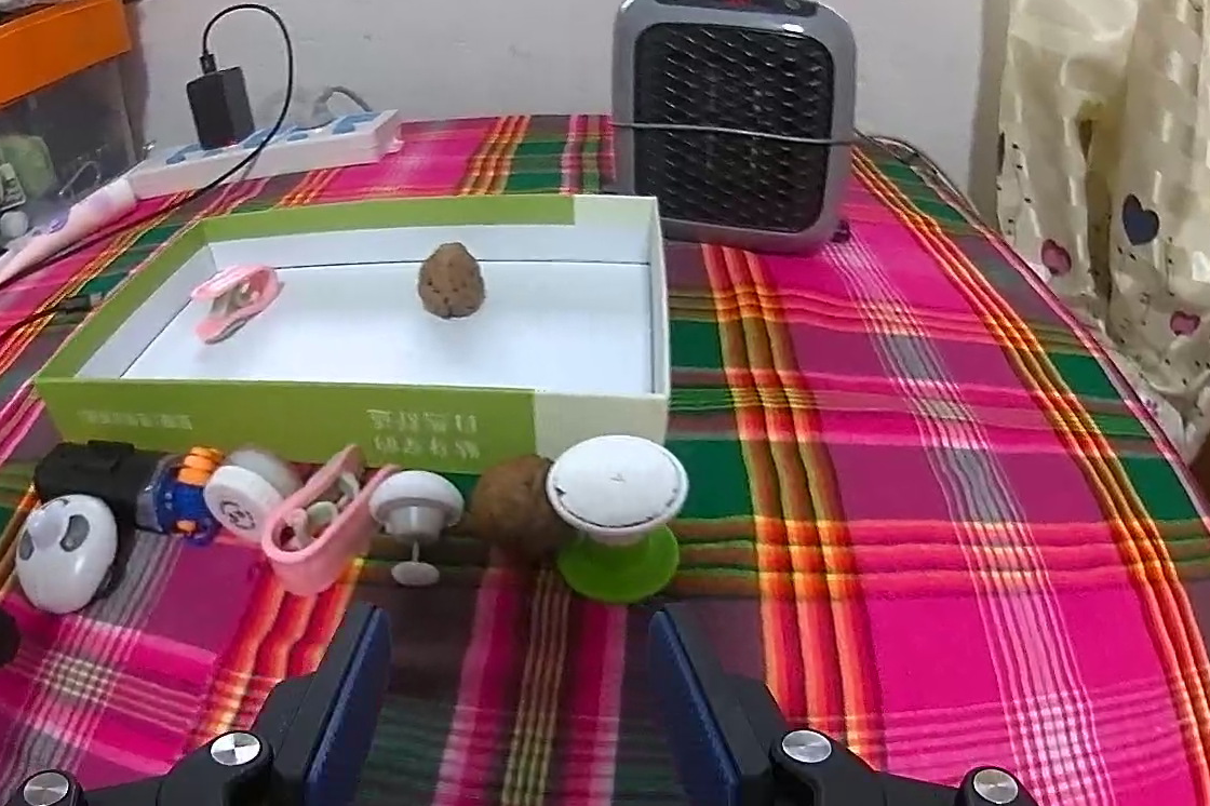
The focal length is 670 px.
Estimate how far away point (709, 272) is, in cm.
29.3
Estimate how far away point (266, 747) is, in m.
0.076
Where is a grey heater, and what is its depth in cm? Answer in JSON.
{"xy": [730, 81], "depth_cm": 25.3}
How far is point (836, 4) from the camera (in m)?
0.464
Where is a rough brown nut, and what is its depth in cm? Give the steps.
Location: (448, 285)
Endpoints: (441, 247), (458, 317)
Size in the image = sqrt((458 - 441)^2 + (317 - 247)^2) = 72 px
True size ≈ 3.0 cm
Depth = focal length * true size / size in the image = 670 * 3.0 / 72 = 27.9 cm
